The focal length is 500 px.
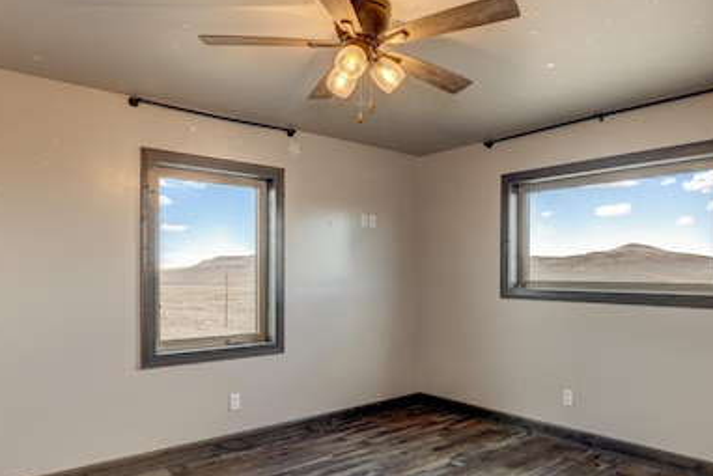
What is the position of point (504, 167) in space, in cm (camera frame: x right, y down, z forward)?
(133, -61, 445)

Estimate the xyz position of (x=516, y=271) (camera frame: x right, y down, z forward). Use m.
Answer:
(1.43, 0.31, 4.36)

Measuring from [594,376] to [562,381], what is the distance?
0.88 feet

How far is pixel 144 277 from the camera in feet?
11.5

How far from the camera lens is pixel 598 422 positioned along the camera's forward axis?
3.62 metres

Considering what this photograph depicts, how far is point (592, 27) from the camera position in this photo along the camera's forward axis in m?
2.47

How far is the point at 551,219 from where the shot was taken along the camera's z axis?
424 cm

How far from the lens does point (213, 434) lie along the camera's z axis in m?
3.69

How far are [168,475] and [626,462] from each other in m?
3.19

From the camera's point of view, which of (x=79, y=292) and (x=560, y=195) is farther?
(x=560, y=195)

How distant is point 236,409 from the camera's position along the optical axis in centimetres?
382

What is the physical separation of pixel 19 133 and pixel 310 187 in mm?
2072

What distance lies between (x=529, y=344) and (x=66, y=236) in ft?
11.7

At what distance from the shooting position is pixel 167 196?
3.76 m

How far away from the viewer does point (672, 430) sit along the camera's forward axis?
323cm

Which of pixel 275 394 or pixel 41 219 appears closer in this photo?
pixel 41 219

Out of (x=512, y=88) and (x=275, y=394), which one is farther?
(x=275, y=394)

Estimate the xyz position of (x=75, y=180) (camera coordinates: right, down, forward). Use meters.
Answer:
(-1.79, -0.35, 3.30)

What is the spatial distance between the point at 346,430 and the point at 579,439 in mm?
1896

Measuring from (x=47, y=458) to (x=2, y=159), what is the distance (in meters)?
1.83

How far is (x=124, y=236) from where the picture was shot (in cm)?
346
